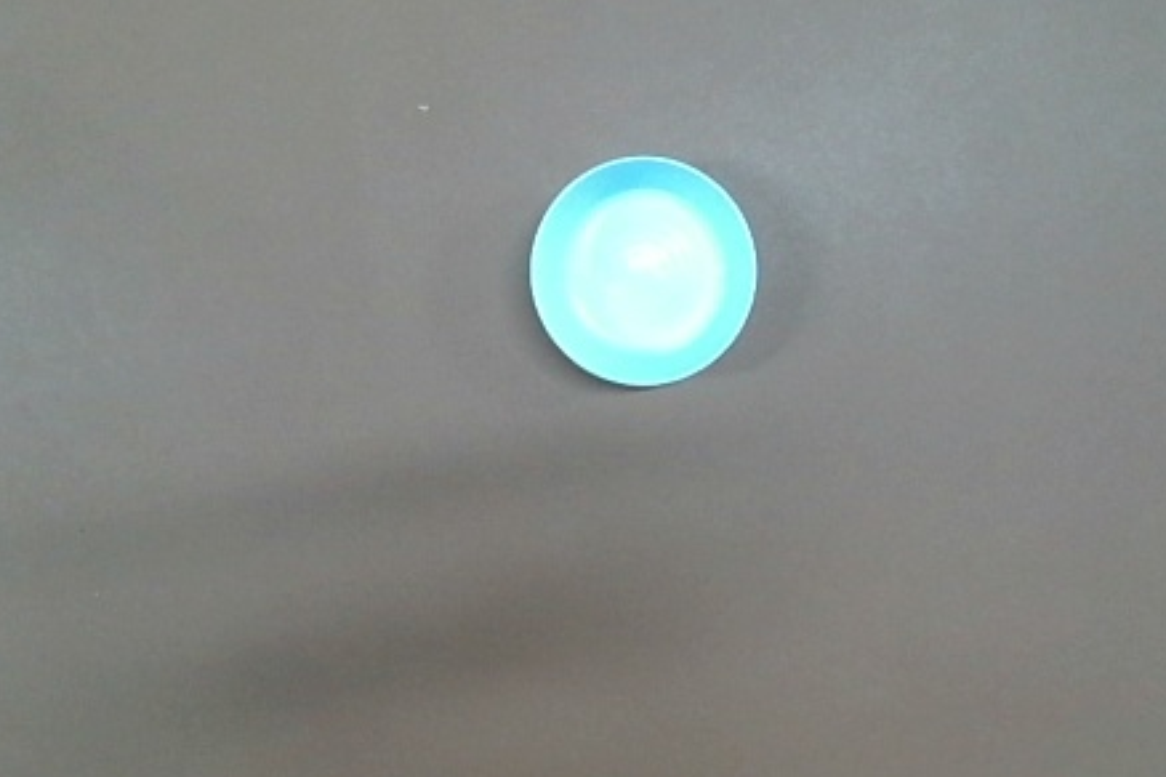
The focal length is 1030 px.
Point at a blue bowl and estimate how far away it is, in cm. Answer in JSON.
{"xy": [642, 272], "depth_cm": 58.0}
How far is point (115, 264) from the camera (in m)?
0.598
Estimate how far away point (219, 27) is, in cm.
57.4
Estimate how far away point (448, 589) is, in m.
0.626
